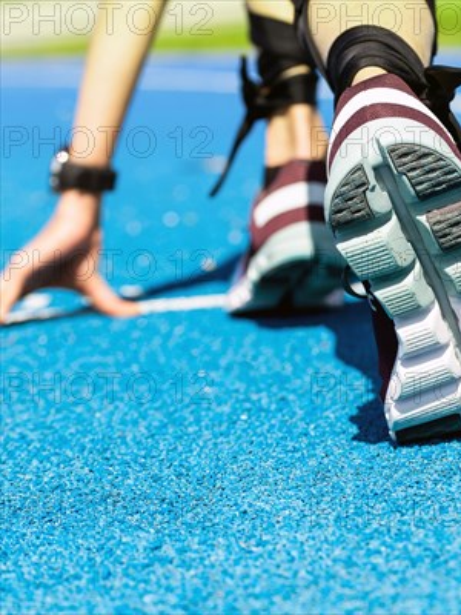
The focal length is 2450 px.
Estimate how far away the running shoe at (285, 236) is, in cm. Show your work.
Edges: (292, 160), (291, 309)
Actual size parallel to the image plane: about 10.3 cm
Size in pixels = sqrt((292 - 291)^2 + (309 - 160)^2) = 149 px
Depth = focal length * actual size / size in pixels = 2450 * 10.3 / 149 = 169.4 cm
